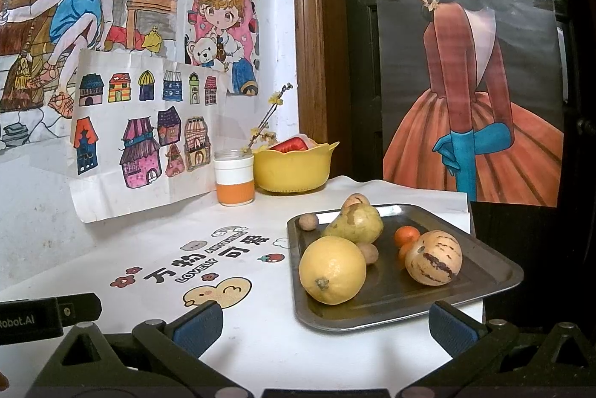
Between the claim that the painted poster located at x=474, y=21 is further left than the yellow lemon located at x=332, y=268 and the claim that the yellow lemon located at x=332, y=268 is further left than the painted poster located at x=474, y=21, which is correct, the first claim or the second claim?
the second claim
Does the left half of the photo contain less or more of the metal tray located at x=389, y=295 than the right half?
less
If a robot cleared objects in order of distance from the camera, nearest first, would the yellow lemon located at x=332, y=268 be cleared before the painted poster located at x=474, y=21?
yes
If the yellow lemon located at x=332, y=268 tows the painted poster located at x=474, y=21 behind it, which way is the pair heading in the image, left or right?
left
